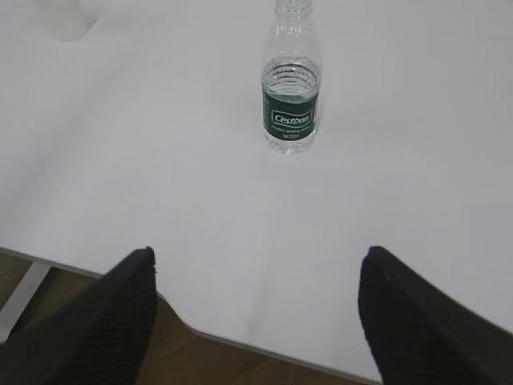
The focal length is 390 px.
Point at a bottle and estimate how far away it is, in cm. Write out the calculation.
Location: (291, 63)
Opposite edges: (261, 77), (320, 77)
Apparent span = 320 - 261 = 59 px
Actual span ~ 5.6 cm
Distance from the camera = focal length * actual span / apparent span = 390 * 5.6 / 59 = 37.0 cm
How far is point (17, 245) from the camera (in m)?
0.388
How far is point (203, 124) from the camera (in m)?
0.478
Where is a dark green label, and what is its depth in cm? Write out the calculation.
Location: (289, 120)
Opposite edges: (264, 115), (314, 118)
Apparent span = sqrt((314 - 264)**2 + (118 - 115)**2) = 50 px
Actual span ~ 5.3 cm
Distance from the camera = focal length * actual span / apparent span = 390 * 5.3 / 50 = 41.3 cm
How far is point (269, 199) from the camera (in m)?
0.408
